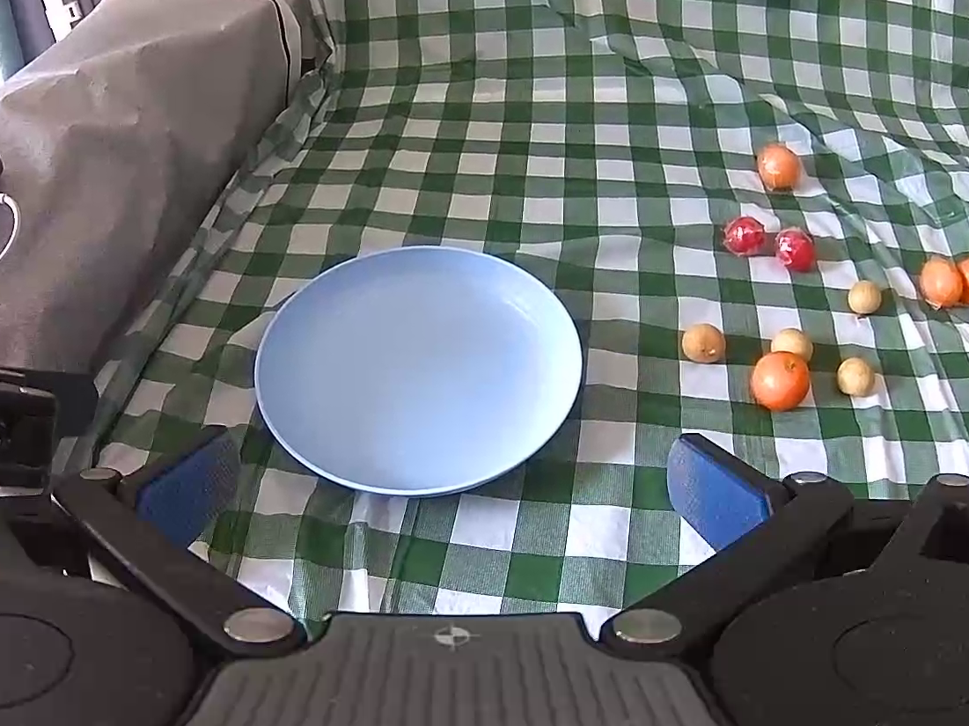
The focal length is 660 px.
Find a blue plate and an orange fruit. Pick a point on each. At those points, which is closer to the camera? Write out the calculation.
Blue plate: at (414, 371), depth ≈ 41.1 cm
Orange fruit: at (780, 379), depth ≈ 36.6 cm
Depths: 36.6 < 41.1
Closer: orange fruit
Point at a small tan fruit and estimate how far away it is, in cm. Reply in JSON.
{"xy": [702, 343], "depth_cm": 40.1}
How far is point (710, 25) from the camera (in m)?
0.625
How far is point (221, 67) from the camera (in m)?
0.517
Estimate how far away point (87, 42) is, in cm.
46.8
